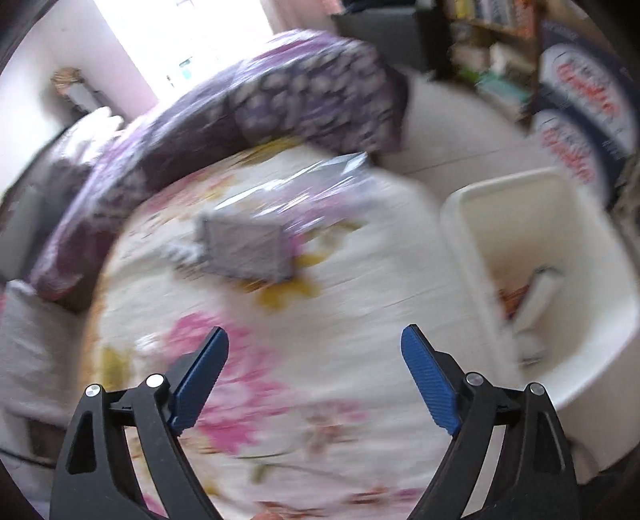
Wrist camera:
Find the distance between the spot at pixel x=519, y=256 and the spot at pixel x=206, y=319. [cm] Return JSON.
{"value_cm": 32.3}
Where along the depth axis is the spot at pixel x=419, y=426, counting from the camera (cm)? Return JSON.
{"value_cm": 13.3}
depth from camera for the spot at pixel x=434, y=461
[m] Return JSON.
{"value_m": 0.115}
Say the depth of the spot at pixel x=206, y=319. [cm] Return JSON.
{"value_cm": 23.4}
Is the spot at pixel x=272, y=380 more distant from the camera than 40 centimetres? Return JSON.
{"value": false}
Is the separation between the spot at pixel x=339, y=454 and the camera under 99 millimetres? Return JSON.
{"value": false}
